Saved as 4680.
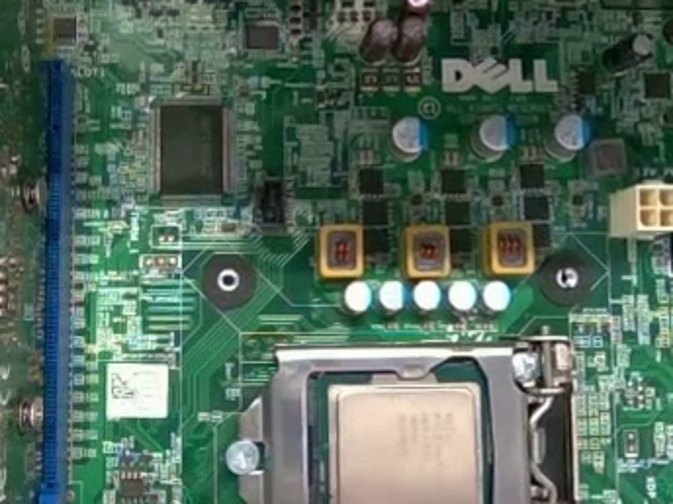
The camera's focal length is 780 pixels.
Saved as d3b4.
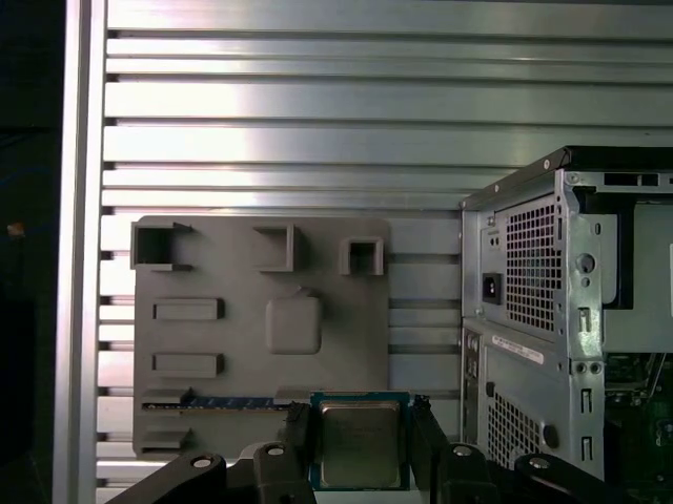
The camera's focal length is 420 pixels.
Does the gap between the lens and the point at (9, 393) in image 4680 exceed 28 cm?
No
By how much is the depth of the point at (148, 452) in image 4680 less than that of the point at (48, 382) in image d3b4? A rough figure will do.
102 cm
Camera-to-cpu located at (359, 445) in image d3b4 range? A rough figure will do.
15 cm
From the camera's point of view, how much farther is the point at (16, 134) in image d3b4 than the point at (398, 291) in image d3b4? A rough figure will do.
72 cm
